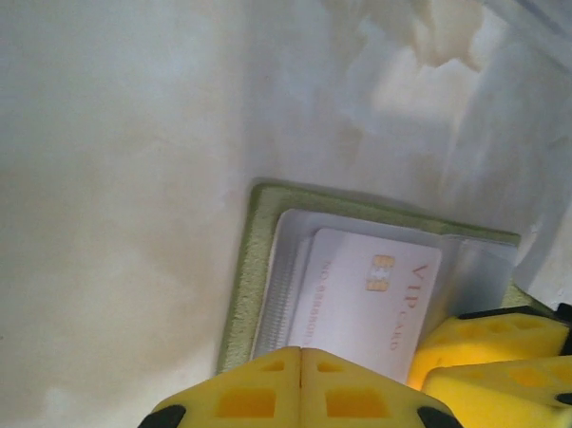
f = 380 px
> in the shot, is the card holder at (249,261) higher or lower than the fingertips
In the shot, the card holder at (249,261) appears higher than the fingertips.
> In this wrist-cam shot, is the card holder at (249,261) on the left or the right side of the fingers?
Should be left.
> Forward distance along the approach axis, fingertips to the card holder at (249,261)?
About 1.9 centimeters.
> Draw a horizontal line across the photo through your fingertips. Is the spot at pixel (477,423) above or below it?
In the photo, the spot at pixel (477,423) is below the fingertips.
